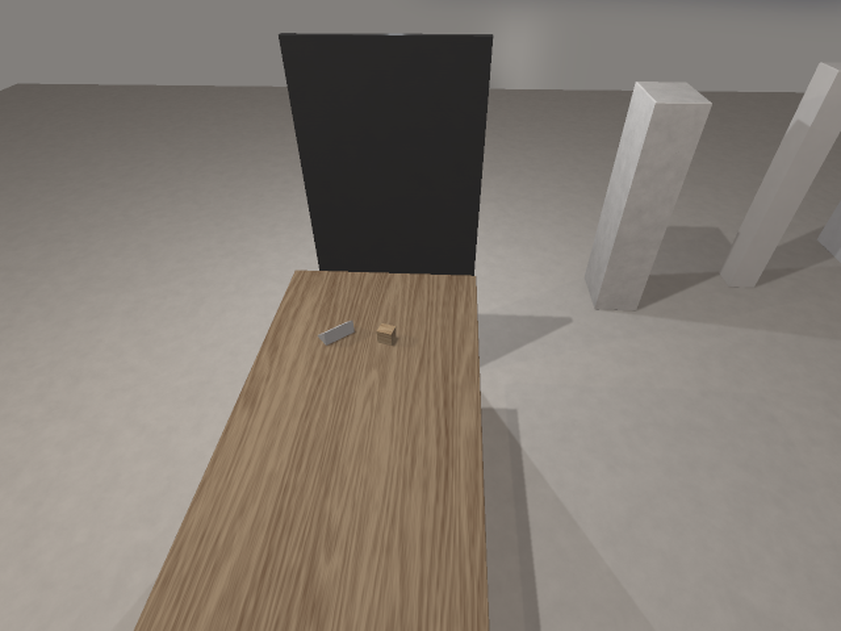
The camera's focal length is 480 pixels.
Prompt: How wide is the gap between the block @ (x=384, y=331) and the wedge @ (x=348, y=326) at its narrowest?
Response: ~7 cm.

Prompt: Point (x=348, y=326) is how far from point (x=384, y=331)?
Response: ~10 cm.

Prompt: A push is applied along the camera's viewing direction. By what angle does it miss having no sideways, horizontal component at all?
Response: ~49 deg.

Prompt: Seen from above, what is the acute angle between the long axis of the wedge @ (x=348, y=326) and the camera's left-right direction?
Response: ~37 deg.

